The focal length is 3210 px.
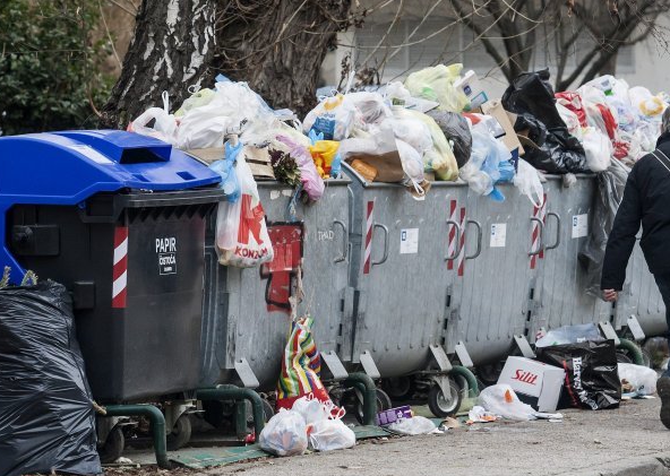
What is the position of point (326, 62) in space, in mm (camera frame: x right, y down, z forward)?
(-171, -3533, 64598)

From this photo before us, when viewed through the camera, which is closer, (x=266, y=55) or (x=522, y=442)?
(x=522, y=442)

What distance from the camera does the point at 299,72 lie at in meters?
21.9

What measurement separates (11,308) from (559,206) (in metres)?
7.62

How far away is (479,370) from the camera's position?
69.8 feet

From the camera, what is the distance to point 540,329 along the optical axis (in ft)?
69.9

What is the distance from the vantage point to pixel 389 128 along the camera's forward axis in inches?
719

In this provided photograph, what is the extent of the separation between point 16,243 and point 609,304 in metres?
8.50

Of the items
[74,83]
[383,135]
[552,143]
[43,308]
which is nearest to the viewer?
[43,308]

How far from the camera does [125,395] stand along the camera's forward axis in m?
15.1

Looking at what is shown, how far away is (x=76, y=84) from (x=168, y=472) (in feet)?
50.5

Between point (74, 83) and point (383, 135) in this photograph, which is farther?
point (74, 83)

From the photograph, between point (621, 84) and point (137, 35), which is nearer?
point (137, 35)

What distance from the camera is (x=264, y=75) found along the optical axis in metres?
21.7

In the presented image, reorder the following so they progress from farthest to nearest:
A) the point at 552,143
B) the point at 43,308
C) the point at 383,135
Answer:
the point at 552,143, the point at 383,135, the point at 43,308

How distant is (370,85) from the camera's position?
2524 cm

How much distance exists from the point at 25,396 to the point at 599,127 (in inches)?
354

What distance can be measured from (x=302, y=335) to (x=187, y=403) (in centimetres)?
107

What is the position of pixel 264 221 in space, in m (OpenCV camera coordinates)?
(-0.36, -0.09, 16.41)

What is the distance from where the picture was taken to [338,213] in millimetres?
17784

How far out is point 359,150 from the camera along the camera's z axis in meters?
18.2

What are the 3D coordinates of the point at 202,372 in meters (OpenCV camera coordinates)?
(-0.67, 0.68, 16.24)

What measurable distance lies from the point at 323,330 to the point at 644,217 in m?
2.17
